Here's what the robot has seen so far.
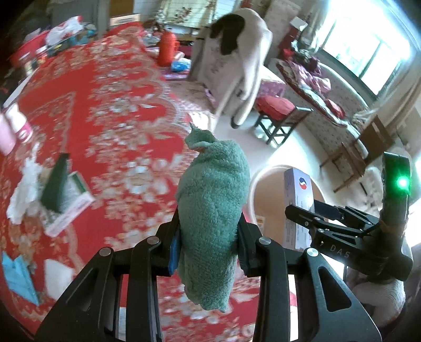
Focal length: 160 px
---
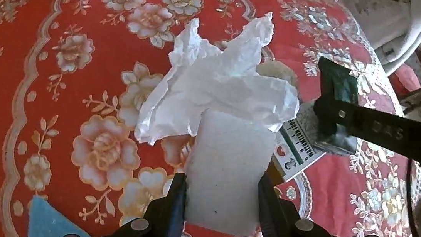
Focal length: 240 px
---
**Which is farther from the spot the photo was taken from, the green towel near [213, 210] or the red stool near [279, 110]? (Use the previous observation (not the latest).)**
the red stool

